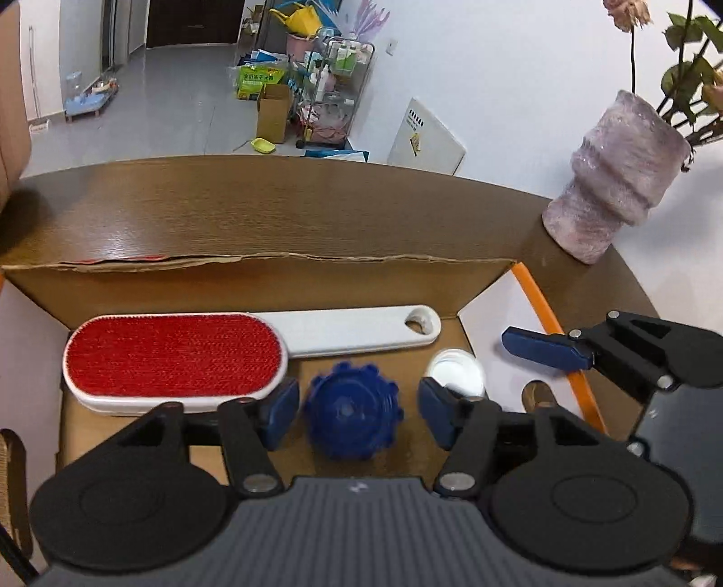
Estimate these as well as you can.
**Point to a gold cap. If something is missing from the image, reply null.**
null

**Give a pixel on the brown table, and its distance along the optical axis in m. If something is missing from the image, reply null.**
column 271, row 212, 0.28 m

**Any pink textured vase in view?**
Yep

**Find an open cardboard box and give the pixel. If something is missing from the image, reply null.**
column 253, row 276

